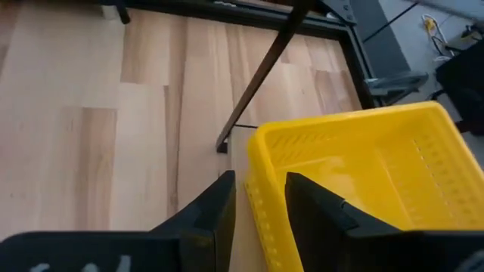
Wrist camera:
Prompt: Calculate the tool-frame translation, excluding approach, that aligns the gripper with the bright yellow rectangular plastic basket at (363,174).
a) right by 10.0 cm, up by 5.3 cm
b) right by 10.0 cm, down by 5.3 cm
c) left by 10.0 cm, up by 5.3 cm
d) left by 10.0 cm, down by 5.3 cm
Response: b) right by 10.0 cm, down by 5.3 cm

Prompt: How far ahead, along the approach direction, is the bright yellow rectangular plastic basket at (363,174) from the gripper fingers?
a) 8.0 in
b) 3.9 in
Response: b) 3.9 in

